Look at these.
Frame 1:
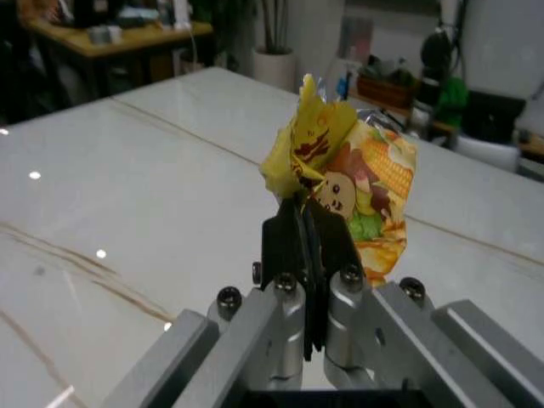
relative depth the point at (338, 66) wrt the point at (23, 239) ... 189.0 cm.
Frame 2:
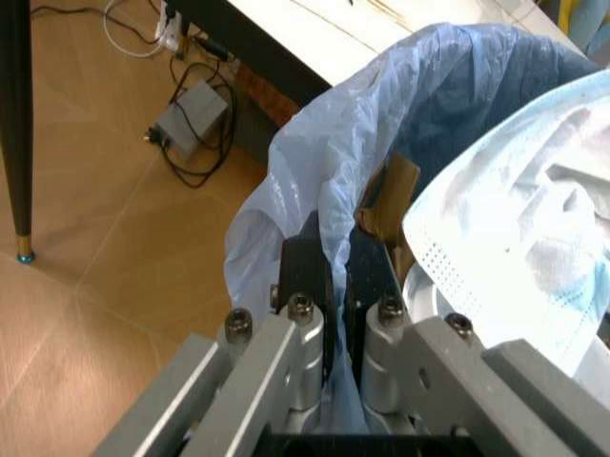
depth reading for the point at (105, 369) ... 73.9 cm.
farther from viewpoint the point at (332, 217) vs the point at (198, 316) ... The point at (198, 316).
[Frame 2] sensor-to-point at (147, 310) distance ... 82.4 cm.
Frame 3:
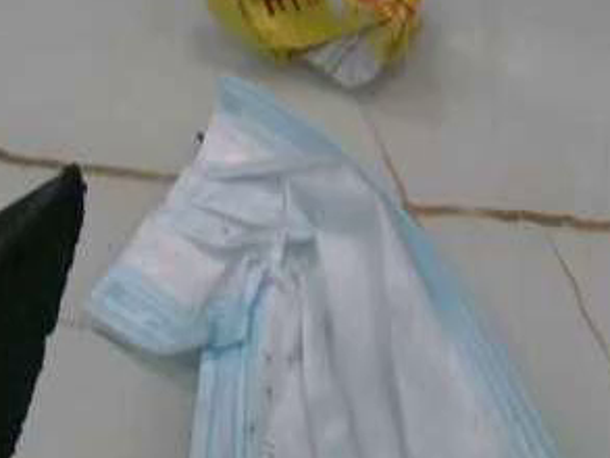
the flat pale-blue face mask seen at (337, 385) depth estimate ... 19.9 cm.
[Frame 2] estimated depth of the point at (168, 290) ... 86.8 cm.
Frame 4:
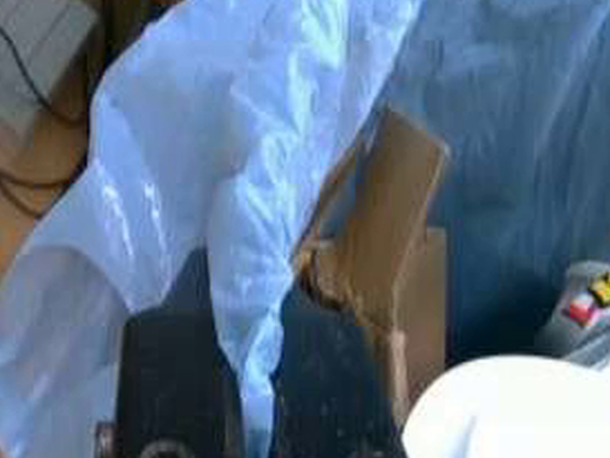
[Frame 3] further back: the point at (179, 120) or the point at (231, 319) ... The point at (179, 120).
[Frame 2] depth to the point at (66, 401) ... 68.6 cm.
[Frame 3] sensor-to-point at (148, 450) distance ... 18.6 cm.
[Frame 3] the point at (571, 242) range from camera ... 22.9 cm.
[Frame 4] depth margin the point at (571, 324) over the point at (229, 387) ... 8.1 cm.
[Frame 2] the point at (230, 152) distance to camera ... 113.2 cm.
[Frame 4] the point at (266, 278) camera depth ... 10.8 cm.
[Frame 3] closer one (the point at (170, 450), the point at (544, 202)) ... The point at (170, 450).
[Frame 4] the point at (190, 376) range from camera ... 10.1 cm.
